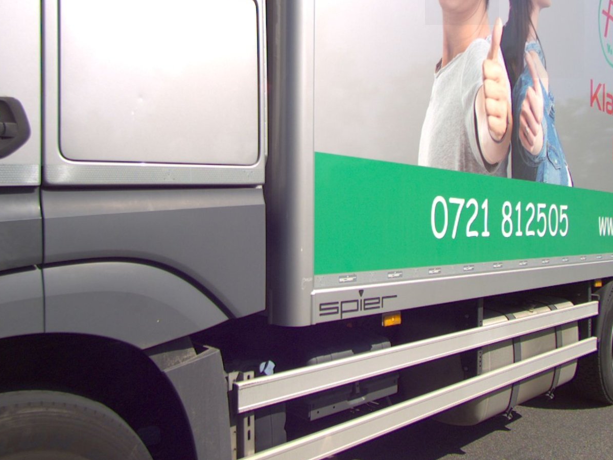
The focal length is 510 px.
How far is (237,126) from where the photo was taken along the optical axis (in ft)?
5.30

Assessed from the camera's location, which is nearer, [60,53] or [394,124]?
[60,53]

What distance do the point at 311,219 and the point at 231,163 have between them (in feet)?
1.28

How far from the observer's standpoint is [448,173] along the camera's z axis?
2683mm

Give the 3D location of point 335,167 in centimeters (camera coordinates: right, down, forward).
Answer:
(11, -22, 191)

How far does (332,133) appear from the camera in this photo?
1.98 meters

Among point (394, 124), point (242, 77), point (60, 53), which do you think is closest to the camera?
point (60, 53)

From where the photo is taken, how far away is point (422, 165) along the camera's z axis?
254 centimetres

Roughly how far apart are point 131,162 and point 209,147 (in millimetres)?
350

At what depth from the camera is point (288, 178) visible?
2.03 metres

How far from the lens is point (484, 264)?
2.84 metres

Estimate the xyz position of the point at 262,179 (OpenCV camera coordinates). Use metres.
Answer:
(-0.17, -0.19, 1.98)

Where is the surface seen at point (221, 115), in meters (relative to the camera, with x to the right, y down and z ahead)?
(-0.27, -0.34, 1.57)

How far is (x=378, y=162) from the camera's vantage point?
220 cm

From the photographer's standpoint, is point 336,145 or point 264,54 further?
point 336,145

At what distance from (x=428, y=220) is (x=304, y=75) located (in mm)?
989

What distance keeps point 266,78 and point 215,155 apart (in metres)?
0.42

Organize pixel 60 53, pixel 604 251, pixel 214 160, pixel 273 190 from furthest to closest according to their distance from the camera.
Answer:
1. pixel 604 251
2. pixel 273 190
3. pixel 214 160
4. pixel 60 53

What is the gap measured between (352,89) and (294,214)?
0.64 meters

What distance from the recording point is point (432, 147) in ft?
8.55

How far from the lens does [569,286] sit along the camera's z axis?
4.45m

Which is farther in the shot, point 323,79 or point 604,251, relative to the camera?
point 604,251

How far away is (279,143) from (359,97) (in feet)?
1.43
